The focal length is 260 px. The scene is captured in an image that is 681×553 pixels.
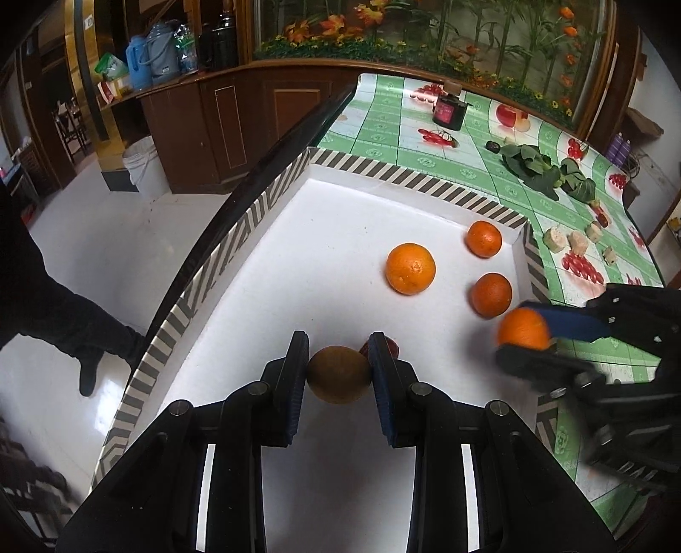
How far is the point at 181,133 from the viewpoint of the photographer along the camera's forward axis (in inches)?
41.44

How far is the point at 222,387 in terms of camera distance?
0.133 m

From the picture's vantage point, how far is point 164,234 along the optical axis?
1196 millimetres

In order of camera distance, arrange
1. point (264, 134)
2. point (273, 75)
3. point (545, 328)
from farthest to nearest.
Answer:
point (264, 134) > point (273, 75) > point (545, 328)

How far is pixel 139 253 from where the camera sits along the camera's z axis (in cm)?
111.1

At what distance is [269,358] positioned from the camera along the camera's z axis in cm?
14.6

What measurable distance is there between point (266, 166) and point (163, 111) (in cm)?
127.3

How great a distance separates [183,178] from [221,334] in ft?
5.130

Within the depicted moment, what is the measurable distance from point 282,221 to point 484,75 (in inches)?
51.77

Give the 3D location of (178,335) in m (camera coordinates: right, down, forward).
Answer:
(-0.089, 0.032, 0.125)

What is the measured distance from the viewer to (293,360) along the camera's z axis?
9.5cm

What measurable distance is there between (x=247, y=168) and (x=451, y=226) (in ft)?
4.744

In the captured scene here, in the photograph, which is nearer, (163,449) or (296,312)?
(163,449)

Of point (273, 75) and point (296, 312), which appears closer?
point (296, 312)

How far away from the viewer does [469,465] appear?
10.8 cm

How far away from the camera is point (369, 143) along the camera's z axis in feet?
1.047

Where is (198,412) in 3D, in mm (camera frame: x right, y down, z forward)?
(-45, 43, 68)

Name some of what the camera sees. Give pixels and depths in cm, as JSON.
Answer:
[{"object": "checked tablecloth", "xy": [426, 153], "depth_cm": 31.6}]
